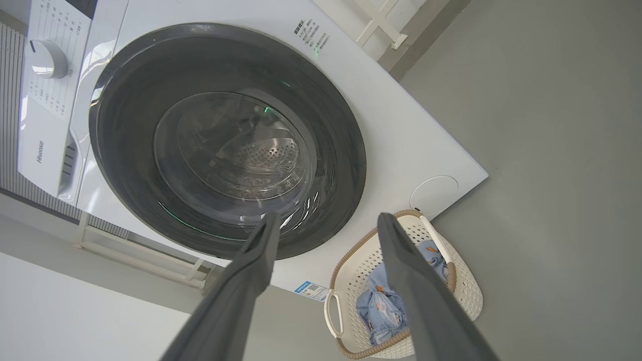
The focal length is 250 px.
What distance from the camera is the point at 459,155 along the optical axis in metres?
0.47

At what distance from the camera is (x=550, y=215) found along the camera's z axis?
0.40 m

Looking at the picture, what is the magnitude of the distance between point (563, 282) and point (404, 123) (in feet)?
1.10

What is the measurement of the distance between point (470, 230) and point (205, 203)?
0.55 m

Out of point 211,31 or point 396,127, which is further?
point 396,127

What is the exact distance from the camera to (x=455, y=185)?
0.52m

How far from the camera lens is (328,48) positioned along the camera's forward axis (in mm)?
352

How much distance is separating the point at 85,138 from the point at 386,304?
61.9 cm

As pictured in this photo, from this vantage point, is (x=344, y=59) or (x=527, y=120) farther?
(x=527, y=120)

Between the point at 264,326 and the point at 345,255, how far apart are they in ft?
2.07

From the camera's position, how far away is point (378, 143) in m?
0.45

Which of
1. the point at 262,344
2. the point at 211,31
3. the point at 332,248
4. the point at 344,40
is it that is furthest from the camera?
the point at 262,344

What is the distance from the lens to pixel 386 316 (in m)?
0.49

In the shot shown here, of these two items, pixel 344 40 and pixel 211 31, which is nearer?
pixel 211 31

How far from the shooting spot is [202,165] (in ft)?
1.63

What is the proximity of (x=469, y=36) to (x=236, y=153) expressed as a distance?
2.833 feet

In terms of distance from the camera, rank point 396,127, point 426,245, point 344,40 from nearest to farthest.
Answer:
point 344,40 < point 396,127 < point 426,245

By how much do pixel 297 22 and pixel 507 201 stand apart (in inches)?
19.22

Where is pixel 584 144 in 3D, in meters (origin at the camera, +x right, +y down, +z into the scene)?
(0.461, -0.061, 0.407)

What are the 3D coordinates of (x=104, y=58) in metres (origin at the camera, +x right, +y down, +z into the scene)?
(-0.300, -0.170, 0.337)

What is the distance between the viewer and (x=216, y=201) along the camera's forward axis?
0.54 m

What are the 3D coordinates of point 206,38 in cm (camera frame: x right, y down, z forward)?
(-13.6, -17.1, 29.8)

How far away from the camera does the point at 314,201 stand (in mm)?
486
